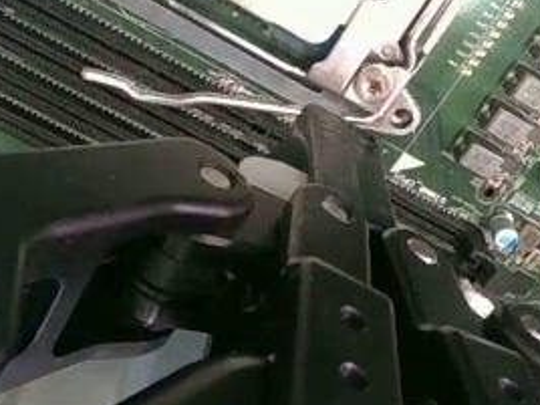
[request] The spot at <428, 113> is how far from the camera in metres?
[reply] 0.202 meters
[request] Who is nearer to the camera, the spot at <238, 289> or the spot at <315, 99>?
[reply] the spot at <238, 289>
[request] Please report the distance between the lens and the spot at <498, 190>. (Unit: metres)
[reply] 0.212 meters
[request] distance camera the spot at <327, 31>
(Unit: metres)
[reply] 0.184 meters
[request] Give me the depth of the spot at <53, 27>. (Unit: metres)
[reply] 0.191 meters
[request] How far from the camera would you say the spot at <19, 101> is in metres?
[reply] 0.201 meters
